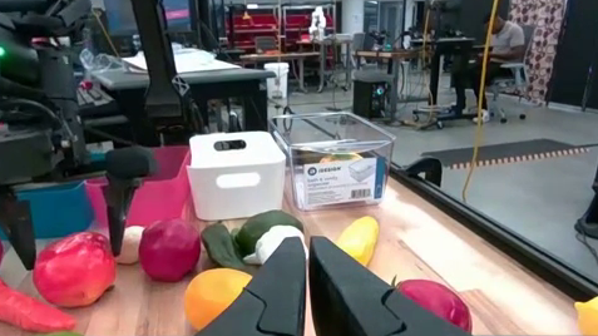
Please tell me the depth of the surface at [47, 250] as seen from the camera. Use m. Use a full sentence. From where the picture was taken, the surface at [47, 250] is about 0.36 meters away.
For this image, determine the depth of the surface at [302, 203]. Use m. Use a full sentence. The depth of the surface at [302, 203] is 0.58 meters.
Say which is more distant from the camera: the surface at [597, 28] or the surface at [399, 304]. Use a full sentence. Depth comparison of the surface at [597, 28] and the surface at [399, 304]: the farther is the surface at [597, 28].
Work out how far the surface at [458, 146] is from the camera's viewpoint. Use m. Use a full sentence. Along the camera's viewing axis, the surface at [458, 146] is 3.92 meters out.
From the camera, how far is the surface at [487, 127] (m)? Use a full sentence. The image puts the surface at [487, 127] at a depth of 4.74 meters.
Find the distance between the surface at [413, 102] and the camera. Use m. Use a full sentence. The z-distance from the camera to the surface at [413, 102] is 5.10 meters.
Find the real distance, not the image one, between the surface at [47, 250] and the surface at [413, 102]. Use m. Use a full sentence. The vector from the surface at [47, 250] to the surface at [413, 102] has a length of 5.07 meters.
